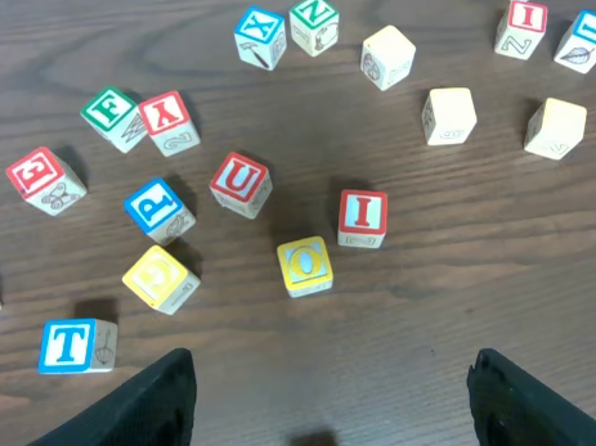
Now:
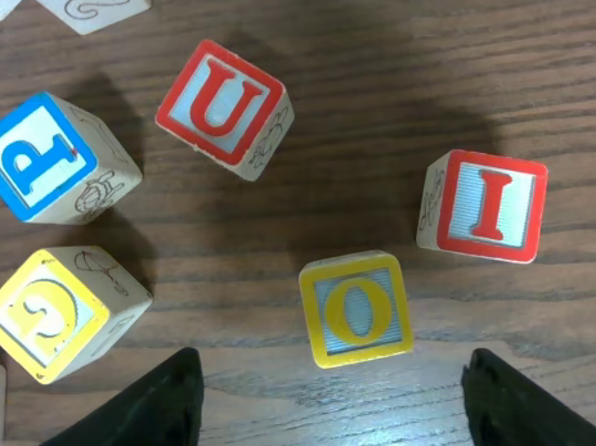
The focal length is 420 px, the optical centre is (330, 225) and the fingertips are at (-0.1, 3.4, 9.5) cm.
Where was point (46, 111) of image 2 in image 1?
[160, 185]
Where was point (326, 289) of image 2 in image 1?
[290, 253]
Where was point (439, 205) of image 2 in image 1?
[340, 213]
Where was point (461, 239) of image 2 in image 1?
[351, 227]
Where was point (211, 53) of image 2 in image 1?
[234, 157]
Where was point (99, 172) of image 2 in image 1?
[182, 211]
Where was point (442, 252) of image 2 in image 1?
[345, 240]
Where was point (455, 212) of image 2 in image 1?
[347, 215]
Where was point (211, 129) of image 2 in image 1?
[235, 188]
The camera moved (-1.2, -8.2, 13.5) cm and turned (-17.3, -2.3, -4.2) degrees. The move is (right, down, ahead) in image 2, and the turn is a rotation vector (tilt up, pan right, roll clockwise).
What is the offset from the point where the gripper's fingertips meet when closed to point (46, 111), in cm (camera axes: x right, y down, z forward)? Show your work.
In image 1: (160, 185)
Lens distortion: small
With the camera's turn undone = (160, 185) rotated by (17.3, 2.3, 4.2) degrees = (175, 38)
Parallax in x = 175 - 46 = 129 px
Pixels from centre = 175 - 330 = -155 px
Depth = (focal length * move right - pixels from centre * move ahead) / parallax = (420 * (-1.2) - (-155) * 13.5) / 129 = (-504 - (-2092.5)) / 129 = 1588.5 / 129 = 12.3 cm
Right of the camera = (x - centre x) * depth / focal length = (46 - 330) * 12.3 / 420 = -8.3 cm
Down from the camera = (y - centre y) * depth / focal length = (111 - 225) * 12.3 / 420 = -3.3 cm
Offset = (right, down, depth) - fingertips = (-8.3, -3.3, 12.3) - (-0.1, 3.4, 9.5) = (-8.2, -6.7, 2.8) cm
Is that point where the fingertips would close? no
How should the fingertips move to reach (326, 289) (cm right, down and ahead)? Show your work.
In image 1: (290, 253)
Lens distortion: small
With the camera's turn undone = (290, 253) rotated by (17.3, 2.3, 4.2) degrees = (309, 122)
Parallax in y = 122 - 289 = -167 px
Pixels from centre = 122 - 225 = -103 px
Depth = (focal length * move down - pixels from centre * move ahead) / parallax = (420 * (-8.2) - (-103) * 13.5) / (-167) = (-3444 - (-1390.5)) / (-167) = -2053.5 / (-167) = 12.3 cm
Right of the camera = (x - centre x) * depth / focal length = (326 - 330) * 12.3 / 420 = -0.1 cm
Down from the camera = (y - centre y) * depth / focal length = (289 - 225) * 12.3 / 420 = 1.9 cm
Offset = (right, down, depth) - fingertips = (-0.1, 1.9, 12.3) - (-0.1, 3.4, 9.5) = (0.0, -1.5, 2.8) cm
Is that point where the fingertips would close? no
